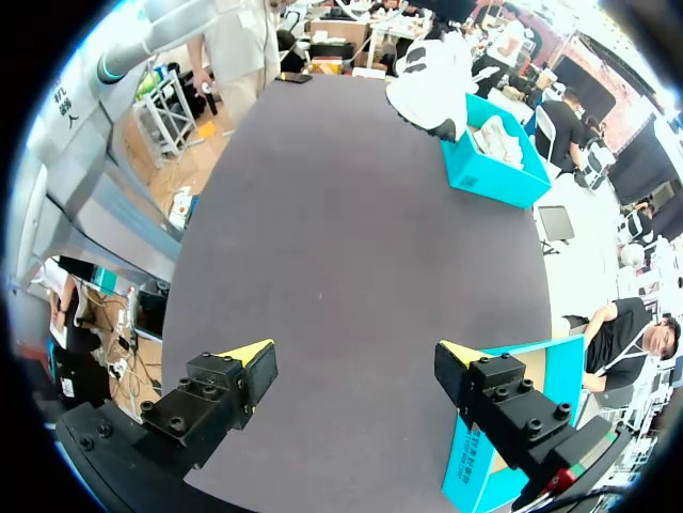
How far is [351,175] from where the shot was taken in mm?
511

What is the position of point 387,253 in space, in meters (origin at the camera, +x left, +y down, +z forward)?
(-0.062, -0.019, 0.455)

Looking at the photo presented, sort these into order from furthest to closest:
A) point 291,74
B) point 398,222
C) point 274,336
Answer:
1. point 291,74
2. point 398,222
3. point 274,336

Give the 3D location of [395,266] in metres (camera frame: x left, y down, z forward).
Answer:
(-0.077, 0.007, 0.448)

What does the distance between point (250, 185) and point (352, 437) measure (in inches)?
23.24

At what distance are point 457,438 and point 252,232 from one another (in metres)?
0.618

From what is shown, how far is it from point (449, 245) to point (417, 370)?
0.915 ft

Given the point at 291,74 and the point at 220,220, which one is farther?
the point at 291,74

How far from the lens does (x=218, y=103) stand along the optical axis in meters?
1.682

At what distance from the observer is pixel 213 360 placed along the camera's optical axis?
0.228 feet

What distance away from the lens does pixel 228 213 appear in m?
0.447

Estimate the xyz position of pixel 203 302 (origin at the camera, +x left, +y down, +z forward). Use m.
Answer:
(0.315, 0.082, 0.377)

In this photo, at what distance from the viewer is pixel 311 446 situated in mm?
314

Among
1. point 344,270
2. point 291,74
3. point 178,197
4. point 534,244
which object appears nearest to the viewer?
point 344,270

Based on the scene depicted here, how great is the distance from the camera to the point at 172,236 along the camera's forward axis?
64.3 cm

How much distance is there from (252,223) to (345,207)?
20.7 centimetres

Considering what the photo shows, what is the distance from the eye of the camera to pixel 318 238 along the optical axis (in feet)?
1.475

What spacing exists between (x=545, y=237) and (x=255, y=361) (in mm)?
1667

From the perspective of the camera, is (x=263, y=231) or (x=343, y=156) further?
(x=343, y=156)

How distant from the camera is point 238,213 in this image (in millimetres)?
449

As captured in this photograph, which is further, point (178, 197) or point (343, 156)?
point (178, 197)

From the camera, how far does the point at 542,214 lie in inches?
44.59

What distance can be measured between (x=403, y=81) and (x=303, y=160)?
34.3 centimetres
